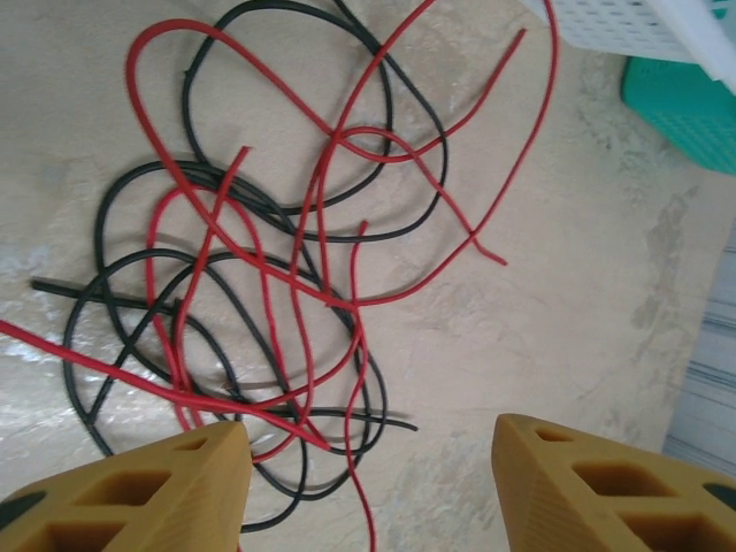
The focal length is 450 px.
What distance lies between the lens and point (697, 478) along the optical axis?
6.4cm

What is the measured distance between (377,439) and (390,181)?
0.488ft

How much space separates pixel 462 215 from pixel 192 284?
15.4 cm

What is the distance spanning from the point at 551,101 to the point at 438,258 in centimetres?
14.0

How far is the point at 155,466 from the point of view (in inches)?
2.84

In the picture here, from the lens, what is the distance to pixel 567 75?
1.018ft

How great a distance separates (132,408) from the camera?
187 mm

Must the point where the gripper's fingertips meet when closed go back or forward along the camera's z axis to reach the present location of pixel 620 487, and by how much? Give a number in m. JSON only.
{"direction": "back", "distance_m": 0.022}

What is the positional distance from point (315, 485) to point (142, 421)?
0.111m

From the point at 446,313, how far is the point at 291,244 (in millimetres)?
122

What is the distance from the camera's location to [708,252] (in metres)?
0.554

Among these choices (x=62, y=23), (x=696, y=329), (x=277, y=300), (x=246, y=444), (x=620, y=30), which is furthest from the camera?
(x=696, y=329)

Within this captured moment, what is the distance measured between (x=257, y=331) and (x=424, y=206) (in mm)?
118

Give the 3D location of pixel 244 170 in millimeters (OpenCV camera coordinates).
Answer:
(-51, -44, 193)

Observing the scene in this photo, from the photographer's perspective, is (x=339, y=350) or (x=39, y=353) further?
(x=339, y=350)

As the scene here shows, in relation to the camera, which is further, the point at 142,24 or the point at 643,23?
the point at 643,23

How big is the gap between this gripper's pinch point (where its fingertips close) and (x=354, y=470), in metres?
0.181

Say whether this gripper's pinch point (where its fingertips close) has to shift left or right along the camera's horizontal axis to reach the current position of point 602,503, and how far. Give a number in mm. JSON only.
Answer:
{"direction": "right", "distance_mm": 31}

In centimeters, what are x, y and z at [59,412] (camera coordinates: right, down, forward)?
(-11.7, 5.4, 17.1)

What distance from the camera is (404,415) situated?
0.941 ft

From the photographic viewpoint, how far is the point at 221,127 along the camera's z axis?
183mm

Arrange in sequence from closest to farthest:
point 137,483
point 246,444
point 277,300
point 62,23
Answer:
point 137,483, point 246,444, point 62,23, point 277,300

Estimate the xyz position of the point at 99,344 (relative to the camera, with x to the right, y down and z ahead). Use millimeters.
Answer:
(-103, 28, 174)

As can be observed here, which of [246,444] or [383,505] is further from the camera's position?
[383,505]

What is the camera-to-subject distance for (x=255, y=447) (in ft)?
0.743

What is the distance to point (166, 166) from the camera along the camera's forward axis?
0.168 meters

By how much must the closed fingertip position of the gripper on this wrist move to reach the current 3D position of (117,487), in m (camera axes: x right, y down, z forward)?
(-0.040, 0.000, -0.022)
